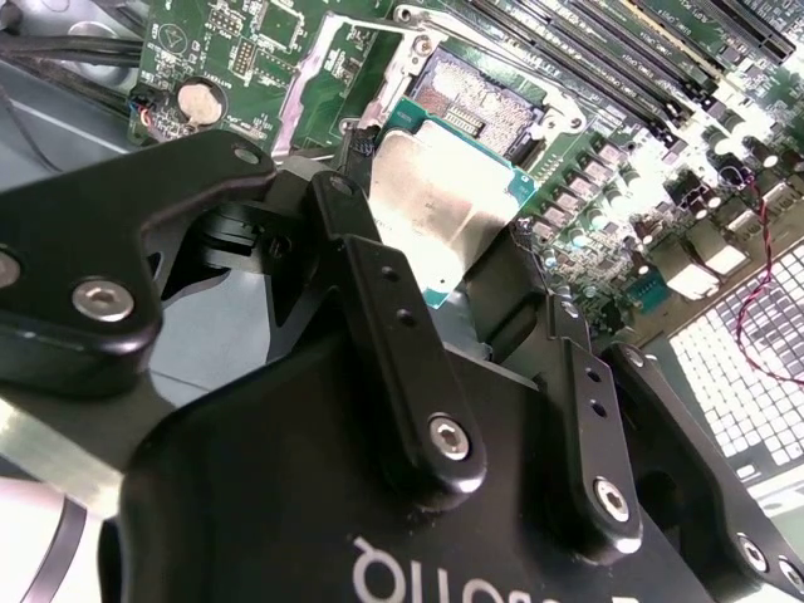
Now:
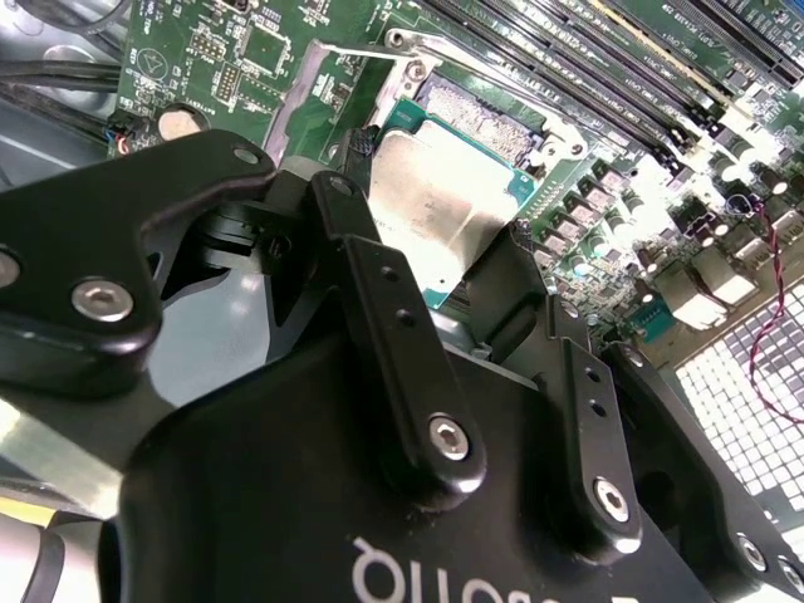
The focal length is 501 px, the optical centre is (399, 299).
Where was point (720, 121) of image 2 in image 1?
[713, 95]
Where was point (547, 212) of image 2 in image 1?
[547, 185]
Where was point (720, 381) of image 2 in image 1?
[711, 347]
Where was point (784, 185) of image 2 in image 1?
[774, 158]
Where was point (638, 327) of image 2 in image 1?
[635, 299]
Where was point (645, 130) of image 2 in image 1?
[641, 104]
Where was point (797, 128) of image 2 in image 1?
[787, 103]
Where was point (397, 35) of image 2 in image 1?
[405, 12]
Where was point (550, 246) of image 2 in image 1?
[550, 218]
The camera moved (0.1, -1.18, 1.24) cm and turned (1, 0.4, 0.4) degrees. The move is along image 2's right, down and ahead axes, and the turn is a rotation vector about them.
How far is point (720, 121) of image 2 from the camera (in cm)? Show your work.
Same point in image 1: (713, 95)
Lens distortion: small
Corrected for the turn = (713, 95) rotated by (-1, -0.4, -0.4) degrees = (705, 104)
Parallax in y = 104 − 121 = -17 px
Pixels from centre = 104 − 299 = -195 px
Depth = (focal length × move down − pixels from centre × move ahead) / parallax = (501 × (-1.18) − (-195) × 1.24) / (-17) = (-591.18 − (-241.8)) / (-17) = -349.38 / (-17) = 20.6 cm
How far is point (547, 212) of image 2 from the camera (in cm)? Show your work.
Same point in image 1: (547, 185)
Lens distortion: small
Corrected for the turn = (547, 185) rotated by (-1, -0.4, -0.4) degrees = (542, 193)
Parallax in y = 193 − 212 = -19 px
Pixels from centre = 193 − 299 = -106 px
Depth = (focal length × move down − pixels from centre × move ahead) / parallax = (501 × (-1.18) − (-106) × 1.24) / (-19) = (-591.18 − (-131.44)) / (-19) = -459.74 / (-19) = 24.2 cm
